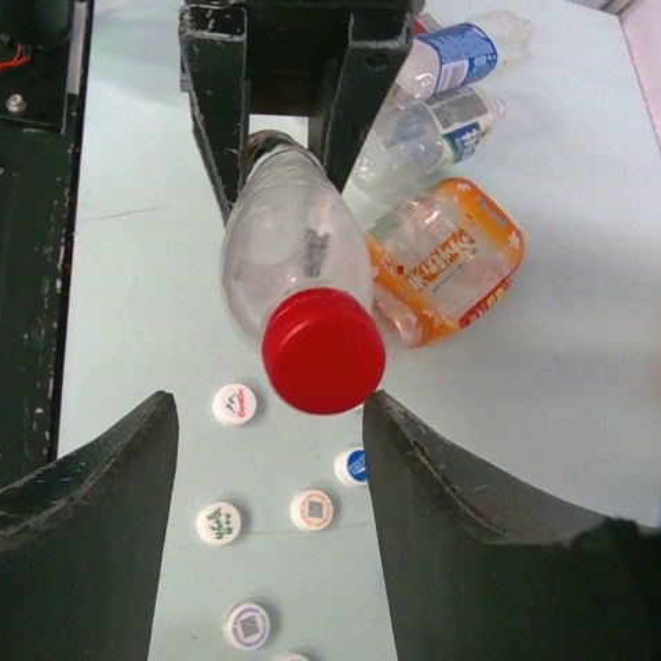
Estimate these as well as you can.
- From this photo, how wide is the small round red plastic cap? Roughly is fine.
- 1 inch
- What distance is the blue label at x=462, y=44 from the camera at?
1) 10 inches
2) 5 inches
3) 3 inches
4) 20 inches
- 4
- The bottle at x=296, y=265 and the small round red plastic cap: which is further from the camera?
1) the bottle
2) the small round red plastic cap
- 1
